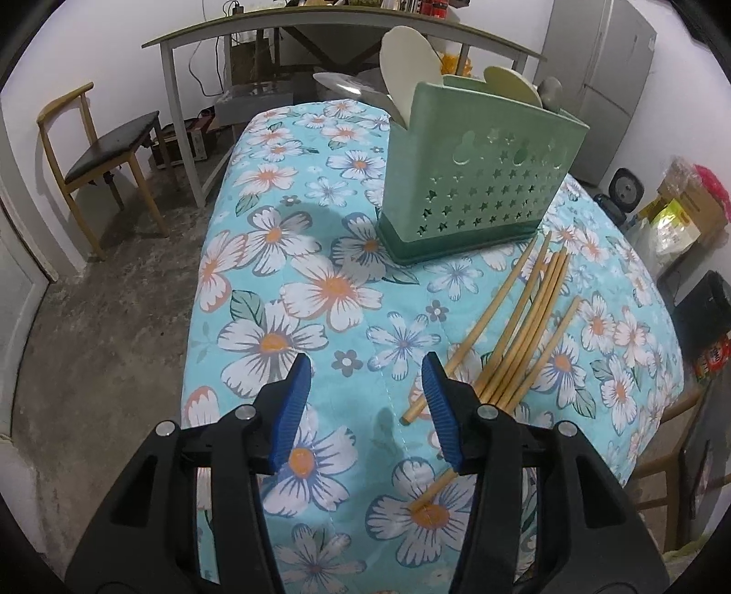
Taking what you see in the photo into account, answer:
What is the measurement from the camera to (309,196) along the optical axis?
0.256 m

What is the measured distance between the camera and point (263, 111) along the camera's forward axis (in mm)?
808

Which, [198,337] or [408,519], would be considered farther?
[198,337]

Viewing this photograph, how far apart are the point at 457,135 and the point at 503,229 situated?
0.421ft

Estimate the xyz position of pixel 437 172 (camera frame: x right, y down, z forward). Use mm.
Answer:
(45, -76, 166)

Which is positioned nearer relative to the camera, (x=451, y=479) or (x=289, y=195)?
(x=451, y=479)

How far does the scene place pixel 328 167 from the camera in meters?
0.295

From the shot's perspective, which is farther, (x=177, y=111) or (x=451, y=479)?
(x=177, y=111)

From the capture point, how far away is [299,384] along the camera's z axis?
0.334 ft

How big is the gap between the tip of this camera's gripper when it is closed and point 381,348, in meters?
0.047

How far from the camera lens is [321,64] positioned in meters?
1.237

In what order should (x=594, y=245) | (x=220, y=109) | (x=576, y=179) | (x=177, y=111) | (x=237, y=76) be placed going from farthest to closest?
(x=576, y=179)
(x=237, y=76)
(x=220, y=109)
(x=177, y=111)
(x=594, y=245)

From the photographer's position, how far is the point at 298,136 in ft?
1.119

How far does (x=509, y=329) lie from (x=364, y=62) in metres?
1.730

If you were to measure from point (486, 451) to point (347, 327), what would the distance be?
129 millimetres

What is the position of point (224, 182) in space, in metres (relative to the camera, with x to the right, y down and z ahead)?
(-0.167, -0.126, 0.280)

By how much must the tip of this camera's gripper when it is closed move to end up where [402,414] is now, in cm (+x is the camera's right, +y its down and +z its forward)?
(2.1, 3.8, 2.2)

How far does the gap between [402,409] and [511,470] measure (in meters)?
0.108

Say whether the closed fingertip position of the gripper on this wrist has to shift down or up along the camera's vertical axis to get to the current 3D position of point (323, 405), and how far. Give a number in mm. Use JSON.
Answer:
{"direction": "down", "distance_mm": 31}

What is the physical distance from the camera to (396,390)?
16.2cm

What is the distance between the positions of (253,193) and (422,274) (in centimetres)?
17.9

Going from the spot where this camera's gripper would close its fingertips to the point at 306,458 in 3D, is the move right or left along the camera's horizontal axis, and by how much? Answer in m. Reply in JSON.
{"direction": "left", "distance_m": 0.033}

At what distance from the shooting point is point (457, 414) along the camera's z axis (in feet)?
0.255

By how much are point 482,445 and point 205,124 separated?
5.434ft

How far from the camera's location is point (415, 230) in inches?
8.10

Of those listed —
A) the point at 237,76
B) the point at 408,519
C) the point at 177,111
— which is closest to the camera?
the point at 408,519

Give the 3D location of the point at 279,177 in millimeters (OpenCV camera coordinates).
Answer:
(-92, -118, 269)
